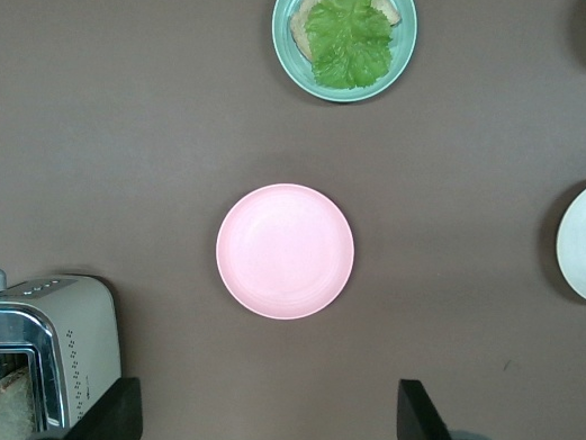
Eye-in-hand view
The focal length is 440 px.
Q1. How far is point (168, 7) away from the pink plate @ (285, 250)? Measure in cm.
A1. 38.2 cm

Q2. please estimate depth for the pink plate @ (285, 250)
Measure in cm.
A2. 65.0 cm

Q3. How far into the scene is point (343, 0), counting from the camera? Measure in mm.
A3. 592 mm

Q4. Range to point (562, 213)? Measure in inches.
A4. 25.5 in

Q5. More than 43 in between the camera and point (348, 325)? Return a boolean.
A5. False

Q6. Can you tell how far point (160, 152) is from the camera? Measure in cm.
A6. 64.4 cm

